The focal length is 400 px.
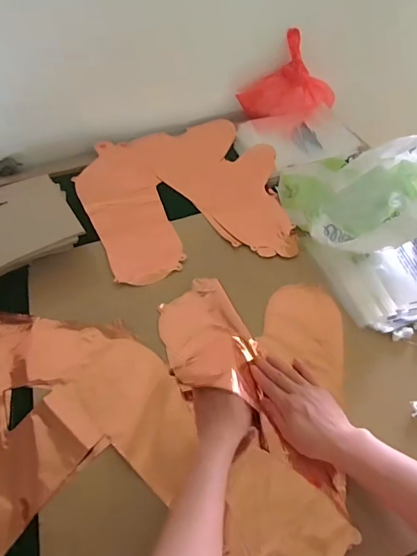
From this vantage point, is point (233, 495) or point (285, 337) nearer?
point (233, 495)

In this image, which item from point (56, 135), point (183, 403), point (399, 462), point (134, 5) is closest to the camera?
point (399, 462)

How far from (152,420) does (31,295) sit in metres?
0.30

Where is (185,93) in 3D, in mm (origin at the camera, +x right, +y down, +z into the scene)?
(-51, -430, 922)

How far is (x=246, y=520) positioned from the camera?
472 millimetres

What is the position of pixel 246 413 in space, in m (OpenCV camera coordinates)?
(0.048, 0.164, 0.495)

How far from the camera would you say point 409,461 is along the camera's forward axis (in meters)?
0.42

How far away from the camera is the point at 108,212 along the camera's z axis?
2.617 ft

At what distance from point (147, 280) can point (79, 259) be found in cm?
13.7

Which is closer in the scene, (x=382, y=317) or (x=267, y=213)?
(x=382, y=317)

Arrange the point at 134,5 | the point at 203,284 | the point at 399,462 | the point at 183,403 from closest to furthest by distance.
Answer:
1. the point at 399,462
2. the point at 183,403
3. the point at 203,284
4. the point at 134,5

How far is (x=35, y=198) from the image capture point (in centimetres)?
75.0

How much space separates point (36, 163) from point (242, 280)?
1.839 ft

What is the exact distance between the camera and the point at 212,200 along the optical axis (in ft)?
2.61

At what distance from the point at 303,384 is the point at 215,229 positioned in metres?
0.33

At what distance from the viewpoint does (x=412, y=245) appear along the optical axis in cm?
67.2

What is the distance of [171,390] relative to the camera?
56.5cm

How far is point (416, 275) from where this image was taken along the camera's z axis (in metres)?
0.64

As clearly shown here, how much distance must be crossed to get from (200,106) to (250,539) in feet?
2.80

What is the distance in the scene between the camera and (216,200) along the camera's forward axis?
31.32 inches

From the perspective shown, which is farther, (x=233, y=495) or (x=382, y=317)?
(x=382, y=317)

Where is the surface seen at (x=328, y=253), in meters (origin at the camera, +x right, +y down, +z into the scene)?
(0.211, -0.044, 0.688)

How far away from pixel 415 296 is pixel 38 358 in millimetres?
582
